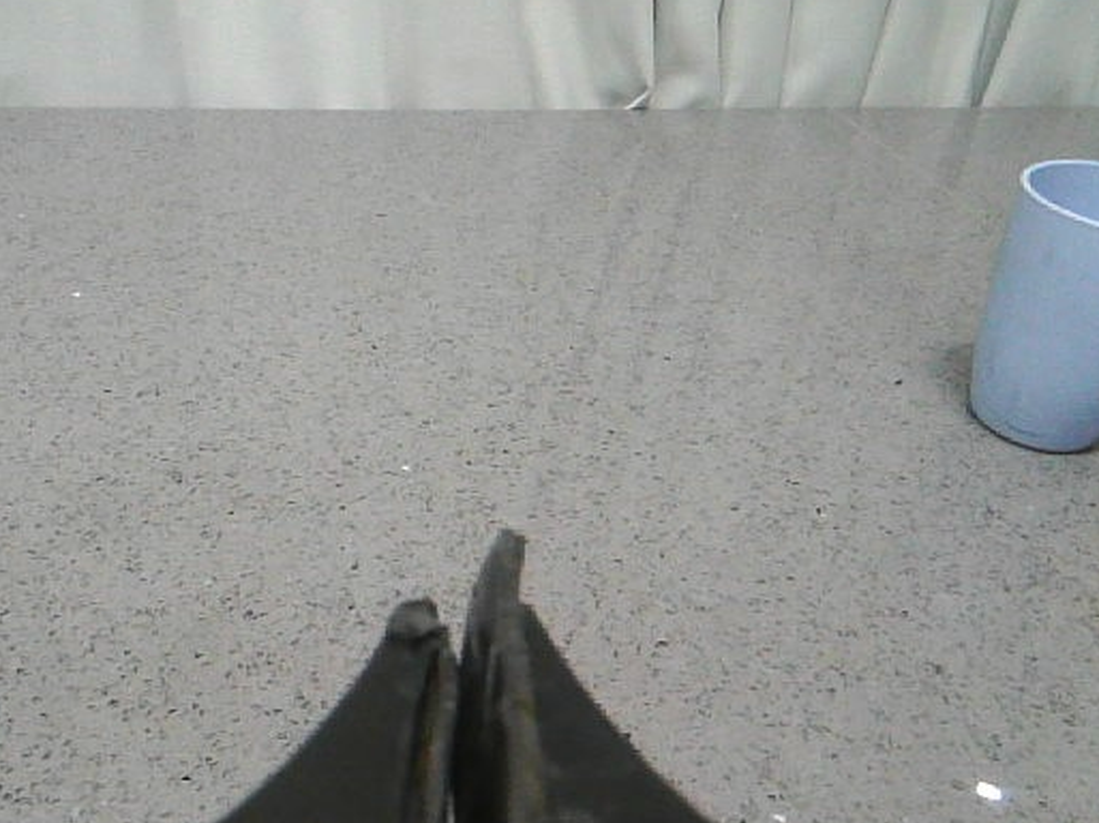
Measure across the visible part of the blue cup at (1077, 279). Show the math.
True size ~ 12.3 cm
Edges: (1053, 452), (1094, 161)
Size in the image = sqrt((1094 - 1053)**2 + (452 - 161)**2) = 294 px
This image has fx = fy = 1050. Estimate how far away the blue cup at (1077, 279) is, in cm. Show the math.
Distance = focal length * true size / size in the image = 1050 * 12.3 / 294 = 43.9 cm
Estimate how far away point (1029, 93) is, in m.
0.873
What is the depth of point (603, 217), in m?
0.644
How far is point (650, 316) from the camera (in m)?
0.542
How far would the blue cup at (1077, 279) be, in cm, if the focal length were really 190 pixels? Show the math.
Distance = focal length * true size / size in the image = 190 * 12.3 / 294 = 7.9 cm
